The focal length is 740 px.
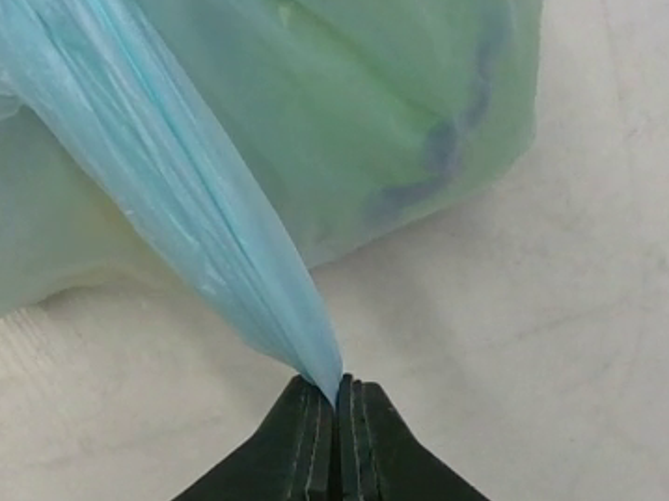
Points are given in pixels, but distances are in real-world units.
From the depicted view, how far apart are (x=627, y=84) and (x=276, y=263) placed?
18.9 cm

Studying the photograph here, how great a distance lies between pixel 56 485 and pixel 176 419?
4.5 centimetres

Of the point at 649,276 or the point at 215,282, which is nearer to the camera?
the point at 215,282

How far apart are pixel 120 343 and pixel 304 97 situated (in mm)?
103

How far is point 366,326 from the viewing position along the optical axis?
253mm

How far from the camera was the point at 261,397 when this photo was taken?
248 millimetres

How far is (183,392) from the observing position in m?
0.24

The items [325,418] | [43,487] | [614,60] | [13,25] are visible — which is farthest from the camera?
[614,60]

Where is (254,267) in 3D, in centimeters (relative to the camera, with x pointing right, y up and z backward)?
(-1.4, -0.3, -13.1)

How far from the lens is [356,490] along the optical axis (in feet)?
0.28

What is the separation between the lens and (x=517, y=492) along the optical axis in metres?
0.26

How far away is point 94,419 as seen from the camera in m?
0.24

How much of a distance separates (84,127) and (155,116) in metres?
0.01

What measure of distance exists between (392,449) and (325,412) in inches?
1.03

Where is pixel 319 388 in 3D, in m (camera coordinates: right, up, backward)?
(-0.003, -0.025, -0.130)

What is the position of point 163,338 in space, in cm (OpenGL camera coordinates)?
(-5.7, -2.9, -24.4)

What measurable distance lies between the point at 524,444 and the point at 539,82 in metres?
0.13

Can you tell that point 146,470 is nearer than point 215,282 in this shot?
No

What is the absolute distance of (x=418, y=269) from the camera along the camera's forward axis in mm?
256

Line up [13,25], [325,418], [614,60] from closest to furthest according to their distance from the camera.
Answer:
[325,418] → [13,25] → [614,60]

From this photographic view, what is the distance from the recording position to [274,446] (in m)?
0.10

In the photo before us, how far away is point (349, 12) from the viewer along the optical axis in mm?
202
